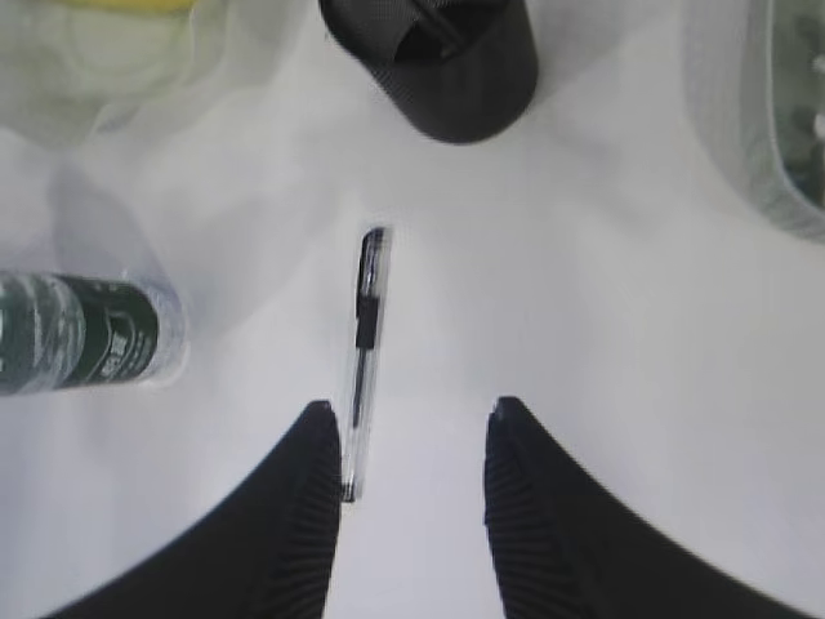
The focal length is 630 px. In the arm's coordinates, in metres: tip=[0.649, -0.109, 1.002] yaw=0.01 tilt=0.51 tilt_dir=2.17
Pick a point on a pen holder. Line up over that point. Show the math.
Pen holder: at (451, 58)
Going straight down, the gripper lands at: (522, 330)
Offset right in the picture: about -0.018 m
Offset up in the picture: about 0.111 m
Picture right, in the arm's axes = (cos(yaw), sin(yaw)) = (cos(0.01), sin(0.01)) = (1.000, 0.010)
Picture up, in the arm's axes = (-sin(yaw), cos(yaw)) = (-0.010, 1.000)
Move = offset right * picture right + offset up * picture up = -0.018 * (1.000, 0.010) + 0.111 * (-0.010, 1.000) = (-0.019, 0.111) m
Goal = tip + move = (0.649, -0.109) + (-0.019, 0.111) = (0.630, 0.002) m
Distance to move = sqrt((-0.019)^2 + 0.111^2) = 0.113 m
Lined up to begin with (within 0.02 m)? 0.113 >= 0.02, so no
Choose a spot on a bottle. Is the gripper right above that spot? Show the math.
Bottle: at (81, 333)
Going straight down, the gripper lands at: (522, 330)
Offset right in the picture: about -0.197 m
Offset up in the picture: about 0.002 m
Picture right, in the arm's axes = (cos(yaw), sin(yaw)) = (cos(0.01), sin(0.01)) = (1.000, 0.010)
Picture up, in the arm's axes = (-sin(yaw), cos(yaw)) = (-0.010, 1.000)
Move = offset right * picture right + offset up * picture up = -0.197 * (1.000, 0.010) + 0.002 * (-0.010, 1.000) = (-0.197, 0.000) m
Goal = tip + move = (0.649, -0.109) + (-0.197, 0.000) = (0.452, -0.109) m
Distance to move = sqrt((-0.197)^2 + 0.000^2) = 0.197 m
Lined up (within 0.02 m)? 0.197 >= 0.02, so no
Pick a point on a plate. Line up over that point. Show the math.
Plate: at (105, 58)
Going straight down, the gripper lands at: (522, 330)
Offset right in the picture: about -0.269 m
Offset up in the picture: about 0.170 m
Picture right, in the arm's axes = (cos(yaw), sin(yaw)) = (cos(0.01), sin(0.01)) = (1.000, 0.010)
Picture up, in the arm's axes = (-sin(yaw), cos(yaw)) = (-0.010, 1.000)
Move = offset right * picture right + offset up * picture up = -0.269 * (1.000, 0.010) + 0.170 * (-0.010, 1.000) = (-0.271, 0.167) m
Goal = tip + move = (0.649, -0.109) + (-0.271, 0.167) = (0.378, 0.058) m
Distance to move = sqrt((-0.271)^2 + 0.167^2) = 0.318 m
Lined up to begin with (within 0.02 m)? 0.318 >= 0.02, so no
